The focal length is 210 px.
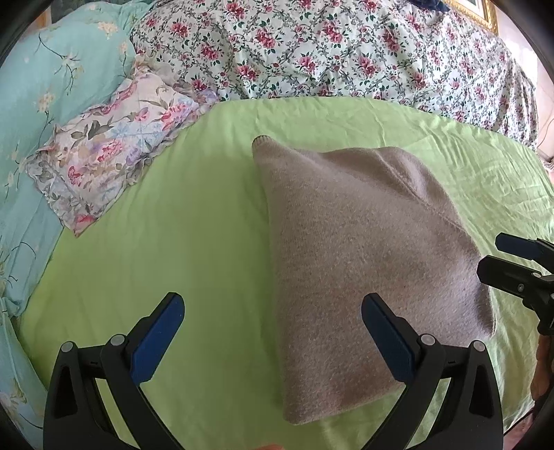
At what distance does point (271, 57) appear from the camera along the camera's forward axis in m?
0.36

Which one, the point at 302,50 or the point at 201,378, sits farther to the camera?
the point at 302,50

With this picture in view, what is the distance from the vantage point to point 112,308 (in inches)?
8.16

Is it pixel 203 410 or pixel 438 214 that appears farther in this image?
pixel 438 214

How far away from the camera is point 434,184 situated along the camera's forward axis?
0.710 feet

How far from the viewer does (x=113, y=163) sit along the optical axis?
320mm

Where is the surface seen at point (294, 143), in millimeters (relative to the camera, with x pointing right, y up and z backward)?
(39, 158, -357)

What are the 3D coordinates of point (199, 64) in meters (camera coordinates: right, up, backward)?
(-0.187, 0.428, -0.397)

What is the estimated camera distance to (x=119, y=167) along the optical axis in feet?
1.09

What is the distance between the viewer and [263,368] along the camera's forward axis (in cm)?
16.6

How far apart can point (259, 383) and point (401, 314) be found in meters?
0.14

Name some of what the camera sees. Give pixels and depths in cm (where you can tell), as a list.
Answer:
- folded beige knit garment [367,263]: 15.9 cm
- small pastel floral pillow [104,155]: 30.1 cm
- teal floral pillow [45,86]
- green sheet [173,225]: 28.5 cm

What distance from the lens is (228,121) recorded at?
0.41 meters

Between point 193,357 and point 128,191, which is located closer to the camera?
point 193,357

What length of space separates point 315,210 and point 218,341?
15.4 centimetres

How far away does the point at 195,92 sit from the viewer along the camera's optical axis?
1.478 feet

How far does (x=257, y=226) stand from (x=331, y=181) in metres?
0.10

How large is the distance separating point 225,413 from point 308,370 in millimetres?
96
